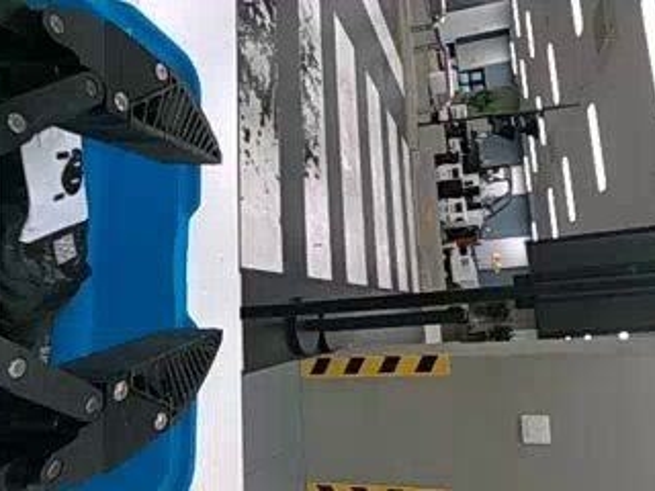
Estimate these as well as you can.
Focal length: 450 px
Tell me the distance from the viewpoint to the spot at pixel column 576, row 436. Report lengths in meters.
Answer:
1.89
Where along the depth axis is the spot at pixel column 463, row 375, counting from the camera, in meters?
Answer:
2.10
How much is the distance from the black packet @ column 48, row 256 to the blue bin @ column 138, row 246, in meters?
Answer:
0.10
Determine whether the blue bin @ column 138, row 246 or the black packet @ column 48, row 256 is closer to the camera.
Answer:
black packet
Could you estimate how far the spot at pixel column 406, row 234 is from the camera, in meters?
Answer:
5.74
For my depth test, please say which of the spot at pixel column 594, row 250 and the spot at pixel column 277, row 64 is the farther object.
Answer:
spot at pixel column 277, row 64
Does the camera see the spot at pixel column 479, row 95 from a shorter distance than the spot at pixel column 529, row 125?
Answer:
No
